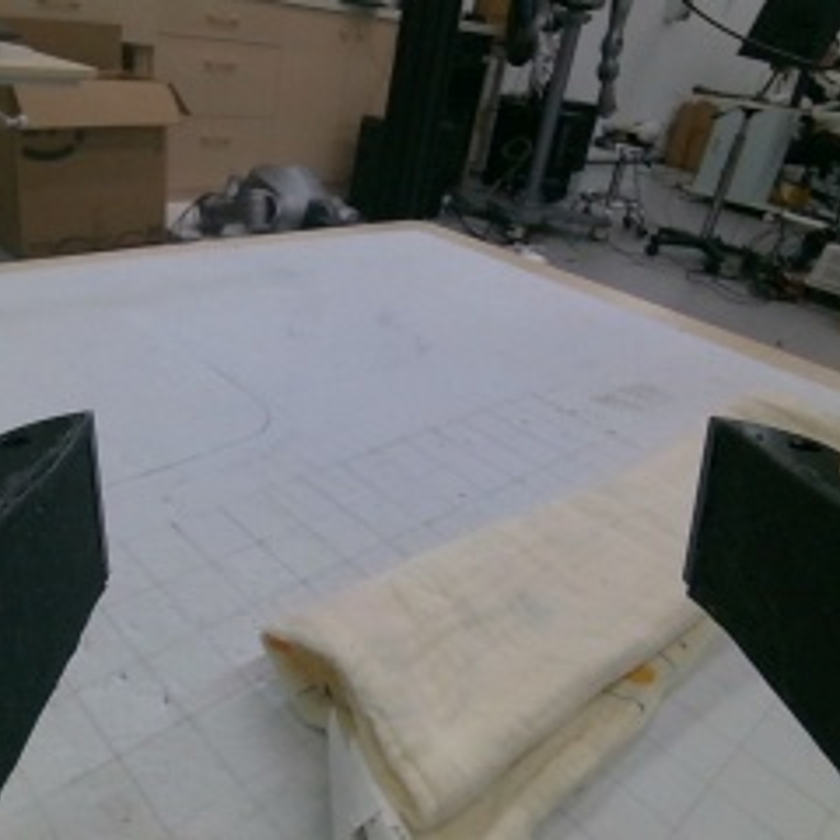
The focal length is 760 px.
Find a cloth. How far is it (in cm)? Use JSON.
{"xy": [495, 659], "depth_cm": 20.4}
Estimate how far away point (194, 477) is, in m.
0.29
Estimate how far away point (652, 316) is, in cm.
58.1
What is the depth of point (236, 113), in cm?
304.0
